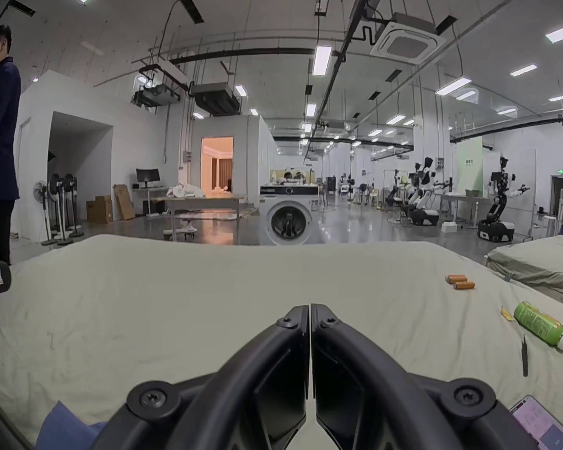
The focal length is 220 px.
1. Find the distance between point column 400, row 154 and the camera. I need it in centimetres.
Roughly 700.4 centimetres.
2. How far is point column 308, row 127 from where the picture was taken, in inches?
Approximately 305.4 inches.
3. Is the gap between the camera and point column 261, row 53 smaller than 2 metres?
no
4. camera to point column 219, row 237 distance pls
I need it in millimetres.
The depth is 3671 millimetres.
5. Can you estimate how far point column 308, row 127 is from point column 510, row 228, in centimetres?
Around 718.5 centimetres.
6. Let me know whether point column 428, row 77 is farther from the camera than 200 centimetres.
yes
